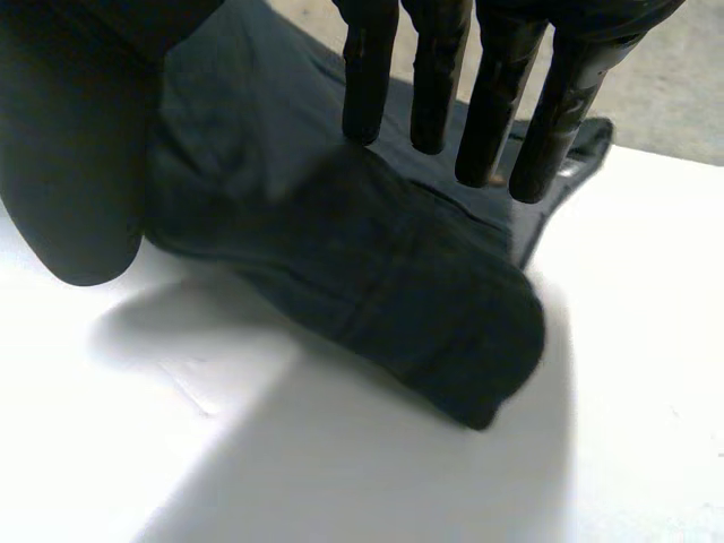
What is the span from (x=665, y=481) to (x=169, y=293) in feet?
1.045

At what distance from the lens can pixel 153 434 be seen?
0.230 meters

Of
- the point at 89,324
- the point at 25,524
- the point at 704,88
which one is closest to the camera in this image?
the point at 25,524

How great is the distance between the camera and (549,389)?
10.96 inches

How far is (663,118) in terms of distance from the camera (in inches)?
21.47

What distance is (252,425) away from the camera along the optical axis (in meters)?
0.240

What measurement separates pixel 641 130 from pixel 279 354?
546 millimetres

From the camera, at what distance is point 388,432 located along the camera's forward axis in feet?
0.806

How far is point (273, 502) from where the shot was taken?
8.39 inches

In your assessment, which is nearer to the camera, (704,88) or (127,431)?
(127,431)

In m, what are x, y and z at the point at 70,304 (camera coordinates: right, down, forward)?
(-0.184, 0.024, 0.283)

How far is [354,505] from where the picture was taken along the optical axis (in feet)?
0.709

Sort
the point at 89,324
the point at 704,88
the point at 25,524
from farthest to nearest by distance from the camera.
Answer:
the point at 704,88
the point at 89,324
the point at 25,524

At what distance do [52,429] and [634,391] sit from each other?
339 millimetres

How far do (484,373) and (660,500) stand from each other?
0.113 meters

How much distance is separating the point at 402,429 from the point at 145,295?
18.7cm

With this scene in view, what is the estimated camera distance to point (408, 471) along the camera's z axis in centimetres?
23.2

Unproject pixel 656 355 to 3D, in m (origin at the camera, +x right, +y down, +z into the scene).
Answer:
(0.209, 0.061, 0.308)

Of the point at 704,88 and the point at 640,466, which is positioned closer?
the point at 640,466

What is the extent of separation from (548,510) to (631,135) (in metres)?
0.516

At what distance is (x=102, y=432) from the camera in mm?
228

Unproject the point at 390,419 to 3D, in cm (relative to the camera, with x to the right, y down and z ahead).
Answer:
(1.9, 8.6, 25.2)
